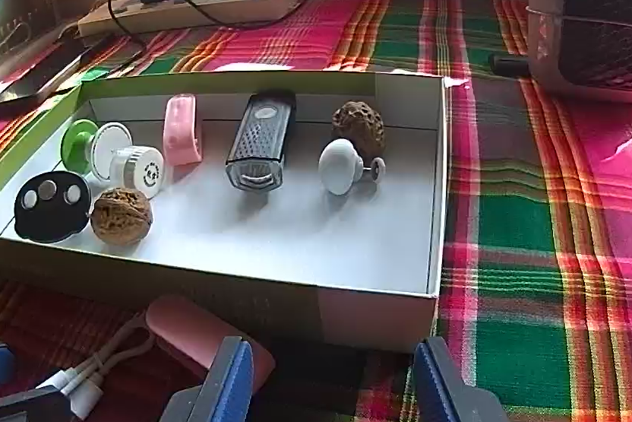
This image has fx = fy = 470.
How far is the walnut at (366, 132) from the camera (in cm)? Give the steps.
Real size: about 3.1 cm
Edges: (339, 107), (383, 149)
Size in the image = sqrt((383 - 339)^2 + (149 - 107)^2) = 61 px
Distance from the camera = focal length * real size / size in the image = 470 * 3.1 / 61 = 23.9 cm
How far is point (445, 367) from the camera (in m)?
0.10
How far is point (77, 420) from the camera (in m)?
0.15
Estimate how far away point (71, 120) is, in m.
0.28
